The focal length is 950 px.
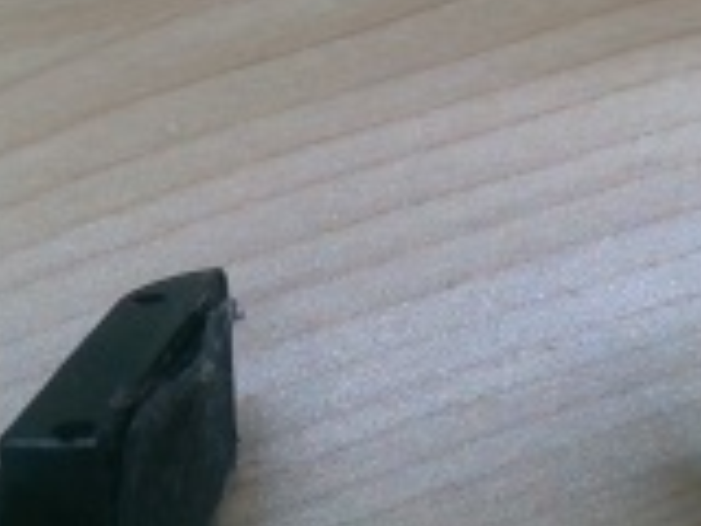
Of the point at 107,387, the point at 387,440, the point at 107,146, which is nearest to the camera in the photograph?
the point at 107,387

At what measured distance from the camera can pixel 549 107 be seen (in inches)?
5.29

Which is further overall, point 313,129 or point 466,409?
point 313,129

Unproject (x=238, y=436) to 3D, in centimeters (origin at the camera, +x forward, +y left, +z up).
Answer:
(11.0, 1.3, -2.0)

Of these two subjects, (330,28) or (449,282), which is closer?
(449,282)

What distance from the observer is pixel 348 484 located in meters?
0.107

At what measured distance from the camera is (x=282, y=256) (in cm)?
12.2

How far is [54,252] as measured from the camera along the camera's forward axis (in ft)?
0.399

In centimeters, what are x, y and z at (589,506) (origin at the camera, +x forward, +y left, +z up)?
(10.5, -2.7, -2.8)

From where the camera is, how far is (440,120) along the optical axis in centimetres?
13.3

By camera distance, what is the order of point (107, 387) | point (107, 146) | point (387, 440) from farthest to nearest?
point (107, 146)
point (387, 440)
point (107, 387)

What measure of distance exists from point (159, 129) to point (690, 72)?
7.7 centimetres

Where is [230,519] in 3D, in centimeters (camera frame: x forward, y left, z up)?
(10.5, 1.3, -2.8)

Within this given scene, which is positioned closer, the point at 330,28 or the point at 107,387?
the point at 107,387

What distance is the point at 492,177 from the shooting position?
0.421 ft

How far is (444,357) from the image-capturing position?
0.377ft

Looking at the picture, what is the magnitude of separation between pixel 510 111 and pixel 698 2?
0.127ft

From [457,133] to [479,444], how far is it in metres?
0.045

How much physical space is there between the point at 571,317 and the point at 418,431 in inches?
0.97

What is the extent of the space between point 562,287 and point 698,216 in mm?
23

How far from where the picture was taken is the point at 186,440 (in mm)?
80

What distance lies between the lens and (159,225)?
12.4 centimetres
